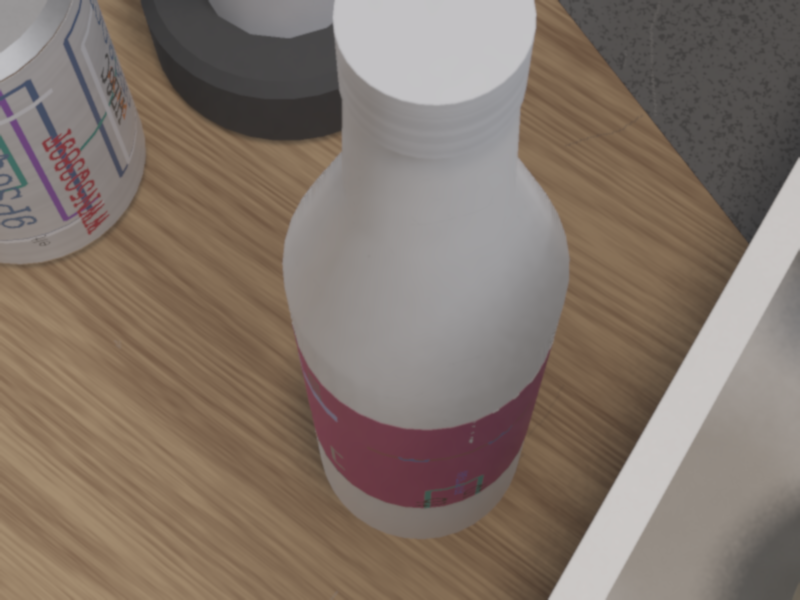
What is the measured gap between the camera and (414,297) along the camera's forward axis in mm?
262

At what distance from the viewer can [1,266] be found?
44.5 centimetres

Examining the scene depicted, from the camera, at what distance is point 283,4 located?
417 millimetres

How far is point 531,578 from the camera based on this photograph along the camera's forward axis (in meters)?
0.409

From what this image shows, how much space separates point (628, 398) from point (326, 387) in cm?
14.8

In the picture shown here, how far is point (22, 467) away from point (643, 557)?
0.607ft

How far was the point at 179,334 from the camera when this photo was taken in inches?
17.19

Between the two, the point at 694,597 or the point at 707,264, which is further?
the point at 707,264

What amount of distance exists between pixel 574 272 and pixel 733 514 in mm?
89

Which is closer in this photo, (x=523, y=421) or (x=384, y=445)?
(x=384, y=445)

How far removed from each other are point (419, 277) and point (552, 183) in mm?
205

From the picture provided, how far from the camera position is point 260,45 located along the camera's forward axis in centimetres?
43.4

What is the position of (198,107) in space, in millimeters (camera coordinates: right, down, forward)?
(-65, -62, 456)

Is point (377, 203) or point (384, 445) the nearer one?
point (377, 203)

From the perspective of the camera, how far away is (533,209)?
0.885 ft

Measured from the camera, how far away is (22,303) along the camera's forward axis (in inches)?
17.34

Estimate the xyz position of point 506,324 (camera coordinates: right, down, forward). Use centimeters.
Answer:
(2.1, 0.5, 27.5)
